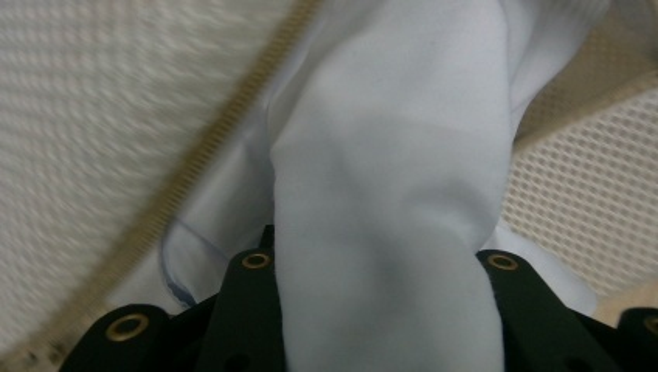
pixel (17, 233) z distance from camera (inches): 6.3
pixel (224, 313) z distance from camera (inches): 2.5
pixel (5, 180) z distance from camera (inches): 6.5
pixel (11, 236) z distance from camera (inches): 6.3
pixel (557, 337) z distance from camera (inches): 2.2
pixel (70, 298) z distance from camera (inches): 6.0
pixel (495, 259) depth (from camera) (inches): 3.1
